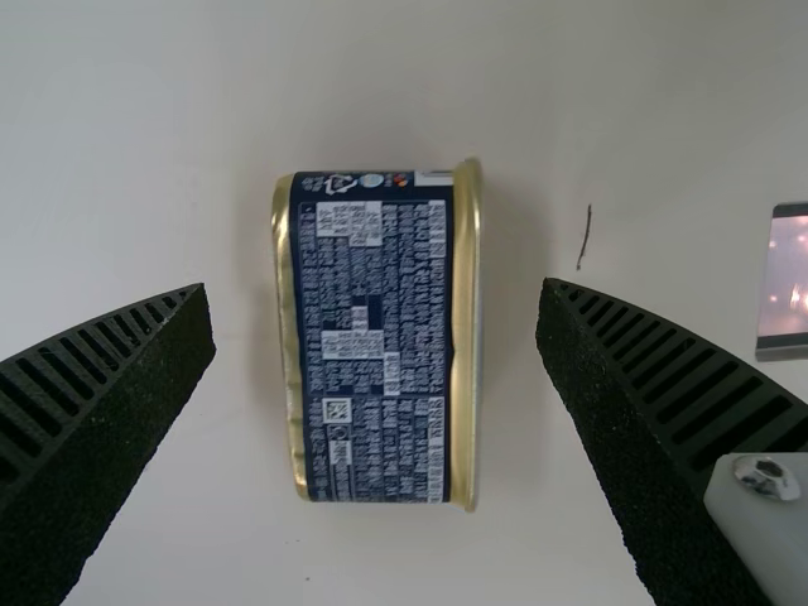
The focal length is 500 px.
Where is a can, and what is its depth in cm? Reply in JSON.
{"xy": [380, 306], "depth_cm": 12.1}
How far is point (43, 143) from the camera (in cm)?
15.5
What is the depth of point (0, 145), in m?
0.155
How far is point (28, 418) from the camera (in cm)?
7.4
